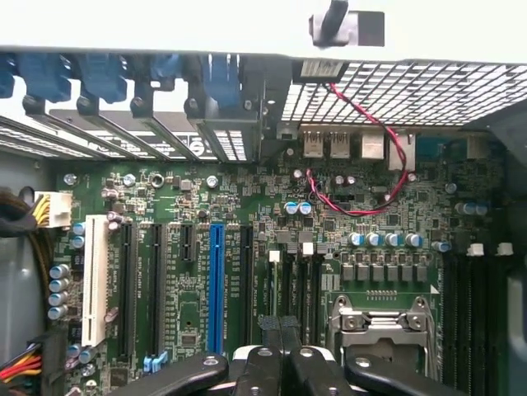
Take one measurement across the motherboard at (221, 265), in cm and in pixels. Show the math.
Real span ≈ 28.5 cm
Edge pixels: (69, 267), (474, 263)
Apparent span = √((474 − 69)² + (267 − 263)²) = 405 px
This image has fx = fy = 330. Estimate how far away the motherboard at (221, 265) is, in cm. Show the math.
Depth = focal length × real span ÷ apparent span = 330 × 28.5 ÷ 405 = 23.2 cm
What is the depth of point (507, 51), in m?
0.083
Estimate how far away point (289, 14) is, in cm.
8.2
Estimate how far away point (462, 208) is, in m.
0.229
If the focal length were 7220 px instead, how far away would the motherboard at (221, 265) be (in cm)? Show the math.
Depth = focal length × real span ÷ apparent span = 7220 × 28.5 ÷ 405 = 508.1 cm
